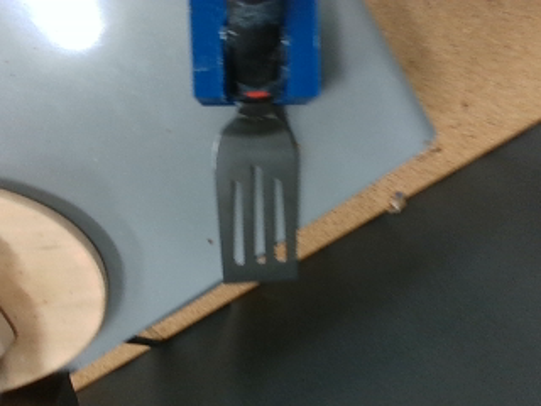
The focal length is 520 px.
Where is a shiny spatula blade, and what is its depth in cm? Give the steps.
Position in the image: (256, 154)
Endpoints: (216, 194), (295, 190)
Size in pixels = sqrt((295 - 216)^2 + (194 - 190)^2) = 79 px
Physical size ≈ 4.1 cm
Depth = focal length * physical size / size in pixels = 520 * 4.1 / 79 = 27.0 cm
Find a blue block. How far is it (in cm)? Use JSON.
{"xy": [303, 51], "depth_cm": 19.9}
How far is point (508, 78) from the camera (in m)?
0.504
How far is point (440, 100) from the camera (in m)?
0.508
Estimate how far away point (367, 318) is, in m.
0.428
